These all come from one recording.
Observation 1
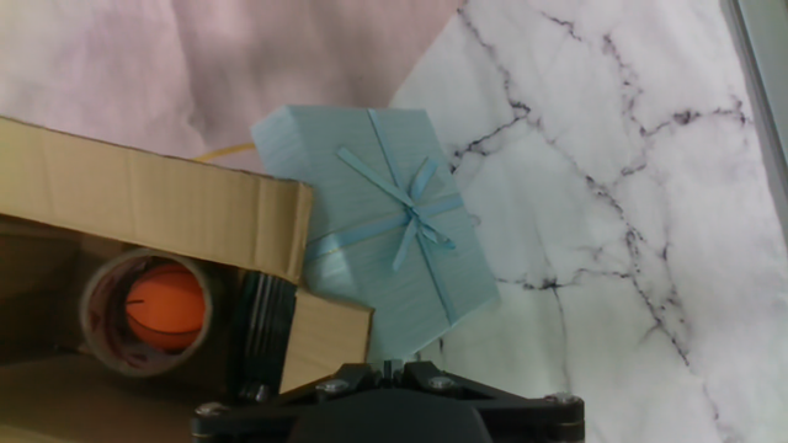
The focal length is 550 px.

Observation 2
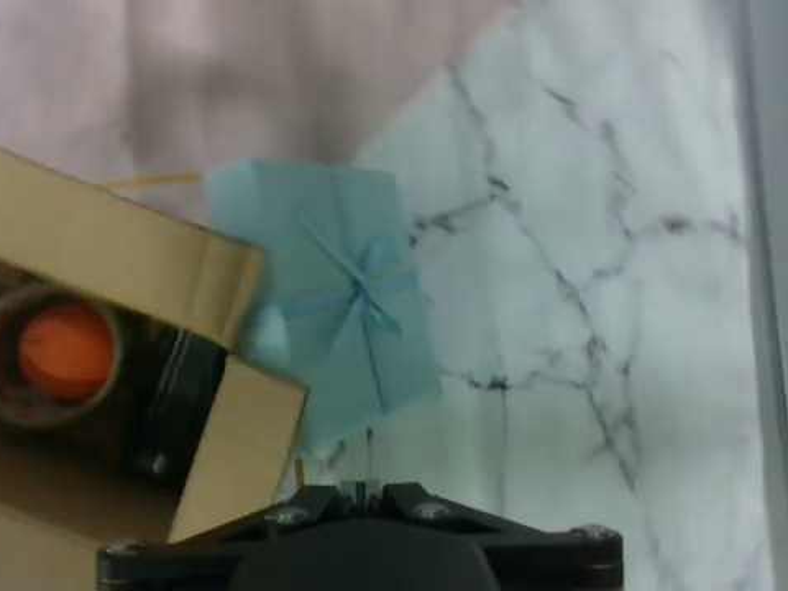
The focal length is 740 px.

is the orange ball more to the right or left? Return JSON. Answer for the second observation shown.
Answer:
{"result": "left"}
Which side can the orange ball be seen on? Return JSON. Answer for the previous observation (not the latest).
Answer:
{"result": "left"}
